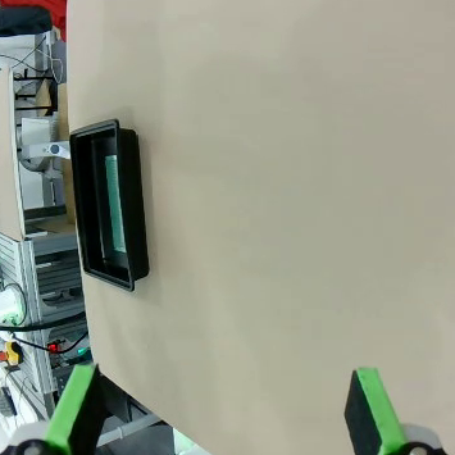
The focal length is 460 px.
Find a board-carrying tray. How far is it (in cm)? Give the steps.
Position in the image: (95, 204)
Edge pixels: (102, 122), (116, 285)
Span in the image = sqrt((116 - 102)^2 + (285 - 122)^2) = 164 px
Physical span ≈ 18.7 cm
Distance from the camera = focal length * physical span / span in the image = 460 * 18.7 / 164 = 52.5 cm
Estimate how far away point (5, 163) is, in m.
1.478
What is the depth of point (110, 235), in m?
0.575
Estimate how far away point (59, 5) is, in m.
2.398
